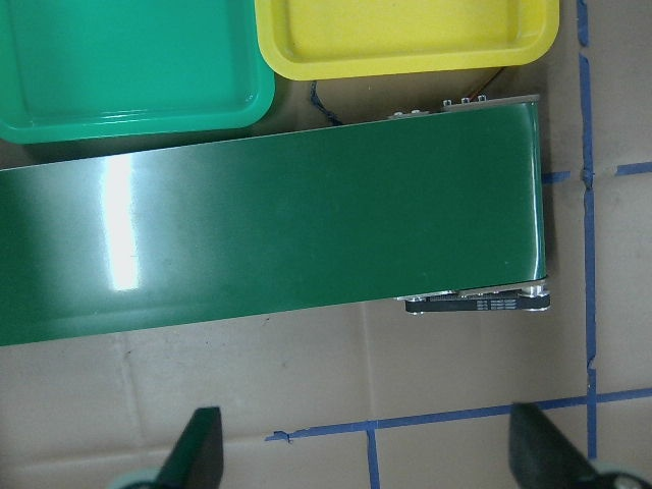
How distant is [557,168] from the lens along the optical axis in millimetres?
461

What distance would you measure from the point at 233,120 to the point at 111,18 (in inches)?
5.84

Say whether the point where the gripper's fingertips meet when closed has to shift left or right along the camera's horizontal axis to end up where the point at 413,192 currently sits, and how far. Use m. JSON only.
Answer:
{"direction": "right", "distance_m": 0.057}

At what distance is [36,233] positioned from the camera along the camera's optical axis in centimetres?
39.0

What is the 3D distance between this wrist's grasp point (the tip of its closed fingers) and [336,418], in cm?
36.5

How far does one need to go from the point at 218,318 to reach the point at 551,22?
1.280 ft

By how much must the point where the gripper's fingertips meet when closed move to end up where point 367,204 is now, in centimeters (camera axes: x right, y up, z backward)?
(1.9, 9.1, -23.4)

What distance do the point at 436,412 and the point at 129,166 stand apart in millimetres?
387

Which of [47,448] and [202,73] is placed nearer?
[202,73]

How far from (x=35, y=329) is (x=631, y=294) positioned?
570 millimetres

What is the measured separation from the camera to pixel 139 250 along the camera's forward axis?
1.298ft

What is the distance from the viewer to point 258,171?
0.388 m

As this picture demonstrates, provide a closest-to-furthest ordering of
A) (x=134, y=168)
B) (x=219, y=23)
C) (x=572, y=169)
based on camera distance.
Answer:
(x=134, y=168) < (x=219, y=23) < (x=572, y=169)

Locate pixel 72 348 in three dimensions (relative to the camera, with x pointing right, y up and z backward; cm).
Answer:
(-26.7, -11.1, -48.3)

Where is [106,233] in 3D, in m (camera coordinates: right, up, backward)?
(-0.188, 0.006, -0.393)

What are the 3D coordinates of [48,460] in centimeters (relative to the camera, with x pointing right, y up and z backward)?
(-30.6, -23.7, -50.4)

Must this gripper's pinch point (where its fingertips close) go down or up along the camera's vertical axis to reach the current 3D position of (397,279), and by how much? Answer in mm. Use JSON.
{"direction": "up", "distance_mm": 27}

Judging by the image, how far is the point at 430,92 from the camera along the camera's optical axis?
1.472 ft

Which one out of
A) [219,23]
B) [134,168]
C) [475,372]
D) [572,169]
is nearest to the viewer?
[134,168]

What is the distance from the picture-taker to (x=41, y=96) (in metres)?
0.439

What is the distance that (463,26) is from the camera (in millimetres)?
439

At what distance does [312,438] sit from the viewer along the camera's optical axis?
0.504 meters

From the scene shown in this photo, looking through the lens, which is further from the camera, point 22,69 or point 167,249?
point 22,69

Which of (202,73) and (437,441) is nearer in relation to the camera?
(202,73)

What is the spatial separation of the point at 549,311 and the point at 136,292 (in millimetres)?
401

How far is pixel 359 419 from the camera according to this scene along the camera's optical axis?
502 millimetres

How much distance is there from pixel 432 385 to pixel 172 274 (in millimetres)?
288
